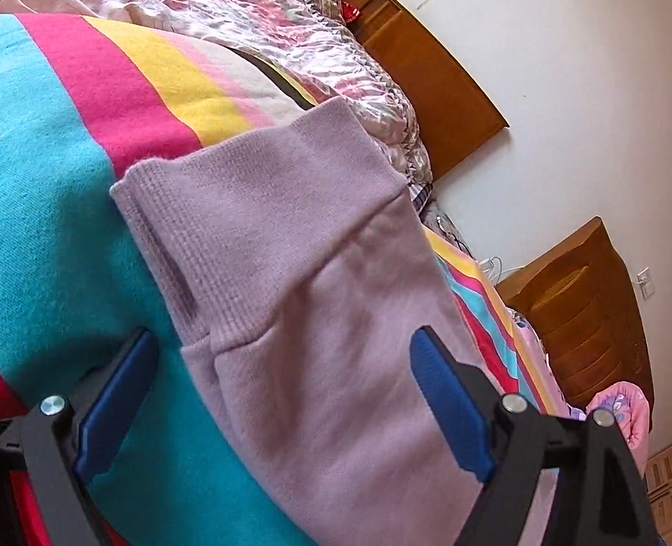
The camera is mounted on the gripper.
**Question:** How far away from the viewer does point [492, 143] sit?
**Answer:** Approx. 141.1 centimetres.

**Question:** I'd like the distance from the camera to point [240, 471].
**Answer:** Approx. 10.7 centimetres.

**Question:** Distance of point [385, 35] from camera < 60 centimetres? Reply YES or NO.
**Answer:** NO.

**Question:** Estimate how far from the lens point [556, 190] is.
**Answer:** Approx. 138.6 centimetres.

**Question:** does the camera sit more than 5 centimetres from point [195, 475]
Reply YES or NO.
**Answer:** YES.

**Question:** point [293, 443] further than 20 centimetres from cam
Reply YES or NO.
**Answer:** NO.

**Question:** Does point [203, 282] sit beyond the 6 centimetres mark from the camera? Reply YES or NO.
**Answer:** YES.

